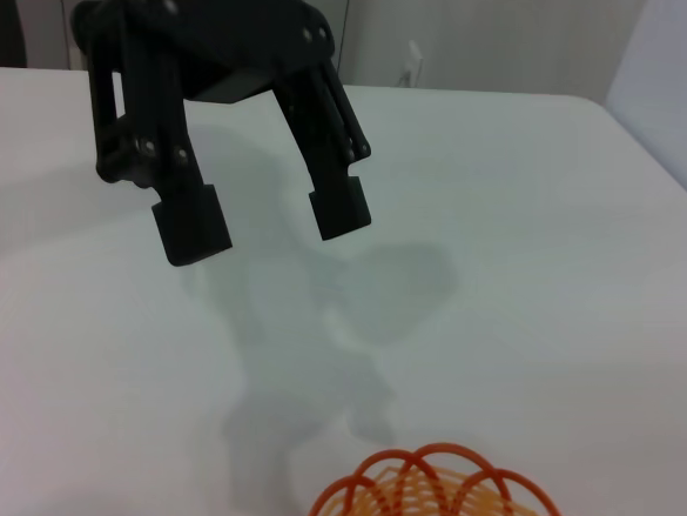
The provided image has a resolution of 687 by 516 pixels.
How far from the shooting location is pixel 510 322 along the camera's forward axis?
43.6 cm

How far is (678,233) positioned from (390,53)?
1.094m

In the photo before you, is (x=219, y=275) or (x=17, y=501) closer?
(x=17, y=501)

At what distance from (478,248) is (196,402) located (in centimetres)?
22.9

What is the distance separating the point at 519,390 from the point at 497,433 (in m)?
0.036

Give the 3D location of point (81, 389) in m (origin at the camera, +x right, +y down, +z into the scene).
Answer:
(-0.126, 0.063, 0.345)

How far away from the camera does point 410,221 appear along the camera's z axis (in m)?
0.500

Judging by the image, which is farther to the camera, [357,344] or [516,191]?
[516,191]

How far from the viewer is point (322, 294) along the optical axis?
42.6 cm

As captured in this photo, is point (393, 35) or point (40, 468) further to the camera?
point (393, 35)

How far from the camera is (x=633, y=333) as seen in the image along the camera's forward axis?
1.473 feet

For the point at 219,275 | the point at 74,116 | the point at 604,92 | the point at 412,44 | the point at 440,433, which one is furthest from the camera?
the point at 412,44

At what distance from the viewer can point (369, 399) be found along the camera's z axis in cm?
37.1

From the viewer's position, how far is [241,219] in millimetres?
468

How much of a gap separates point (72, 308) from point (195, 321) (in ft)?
0.211

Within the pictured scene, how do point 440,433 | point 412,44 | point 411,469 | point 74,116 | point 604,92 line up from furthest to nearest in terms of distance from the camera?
1. point 412,44
2. point 604,92
3. point 74,116
4. point 440,433
5. point 411,469

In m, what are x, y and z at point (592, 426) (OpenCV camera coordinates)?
(0.134, 0.091, 0.384)

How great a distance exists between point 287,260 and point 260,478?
15.5 centimetres

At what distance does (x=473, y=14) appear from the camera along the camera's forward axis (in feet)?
3.678

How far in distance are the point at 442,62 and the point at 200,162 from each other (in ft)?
2.778

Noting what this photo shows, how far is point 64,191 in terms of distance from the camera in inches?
18.04

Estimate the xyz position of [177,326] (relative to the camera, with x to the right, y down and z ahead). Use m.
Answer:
(-0.090, 0.037, 0.387)

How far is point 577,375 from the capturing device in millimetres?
411
